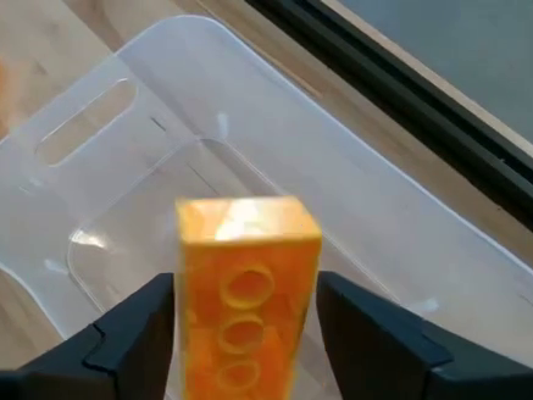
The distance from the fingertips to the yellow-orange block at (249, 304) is 0.015 meters.
